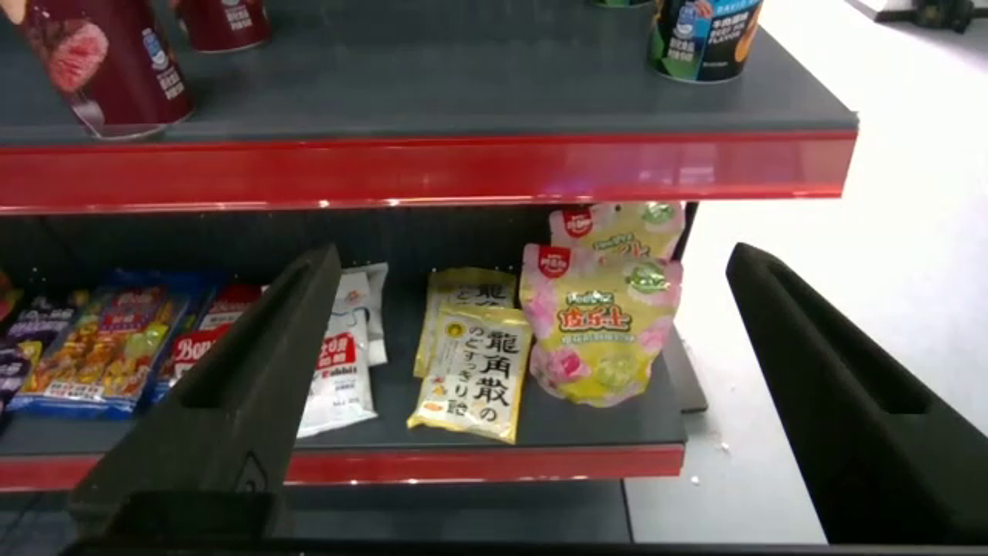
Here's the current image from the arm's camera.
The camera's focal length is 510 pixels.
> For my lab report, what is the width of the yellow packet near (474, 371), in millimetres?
I'd say 119 mm.
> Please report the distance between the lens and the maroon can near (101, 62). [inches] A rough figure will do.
I'd say 11 in.
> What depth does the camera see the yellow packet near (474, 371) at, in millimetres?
Close to 650 mm.
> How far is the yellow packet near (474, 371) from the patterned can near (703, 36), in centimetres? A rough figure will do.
Close to 46 cm.
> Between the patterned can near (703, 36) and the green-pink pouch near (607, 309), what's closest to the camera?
The closer one is the patterned can.
